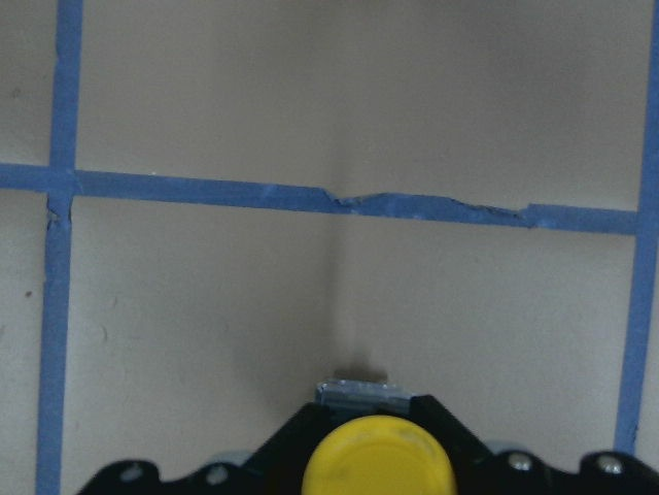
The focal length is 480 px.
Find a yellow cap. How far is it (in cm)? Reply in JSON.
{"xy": [380, 461], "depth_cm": 12.0}
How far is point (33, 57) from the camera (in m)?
0.187
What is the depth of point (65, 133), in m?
0.189
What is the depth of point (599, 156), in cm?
19.5
